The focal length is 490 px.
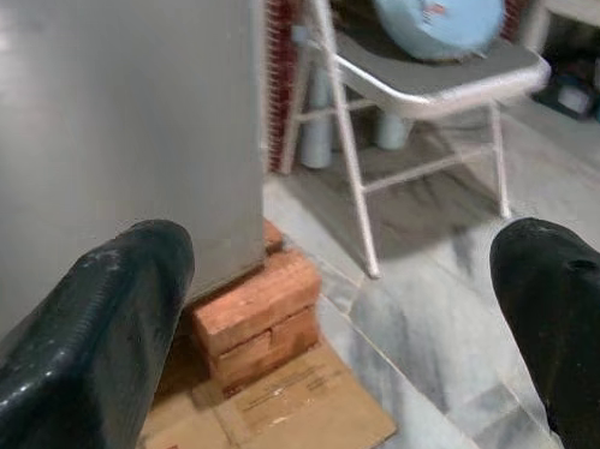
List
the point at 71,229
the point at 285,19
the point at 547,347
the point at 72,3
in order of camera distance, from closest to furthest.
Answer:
the point at 547,347 → the point at 72,3 → the point at 71,229 → the point at 285,19

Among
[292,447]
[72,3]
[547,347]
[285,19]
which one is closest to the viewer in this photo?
[547,347]

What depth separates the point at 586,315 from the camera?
7.0 centimetres

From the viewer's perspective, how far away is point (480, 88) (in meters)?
0.861

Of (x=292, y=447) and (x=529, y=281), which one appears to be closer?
(x=529, y=281)

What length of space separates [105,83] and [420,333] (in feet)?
2.437

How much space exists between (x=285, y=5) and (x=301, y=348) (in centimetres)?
69.8

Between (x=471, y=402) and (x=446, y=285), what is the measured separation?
0.872ft

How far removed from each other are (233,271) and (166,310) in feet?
2.233

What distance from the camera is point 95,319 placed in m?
0.062

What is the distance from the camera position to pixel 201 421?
2.714ft

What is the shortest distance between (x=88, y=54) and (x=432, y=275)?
2.753 ft

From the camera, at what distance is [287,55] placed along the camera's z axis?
1.082m

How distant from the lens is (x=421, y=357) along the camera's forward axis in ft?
3.043

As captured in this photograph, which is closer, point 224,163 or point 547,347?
point 547,347

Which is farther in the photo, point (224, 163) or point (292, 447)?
point (292, 447)

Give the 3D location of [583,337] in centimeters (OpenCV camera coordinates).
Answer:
(4.2, 1.7, 7.0)

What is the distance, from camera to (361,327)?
97.4 centimetres

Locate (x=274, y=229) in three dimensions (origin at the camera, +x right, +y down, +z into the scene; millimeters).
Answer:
(-46, 10, 890)

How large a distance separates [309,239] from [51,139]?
740 millimetres

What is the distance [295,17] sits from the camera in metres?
1.021

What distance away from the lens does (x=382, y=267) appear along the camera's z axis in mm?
1089

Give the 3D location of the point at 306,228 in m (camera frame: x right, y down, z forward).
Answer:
(0.014, 0.010, 1.176)
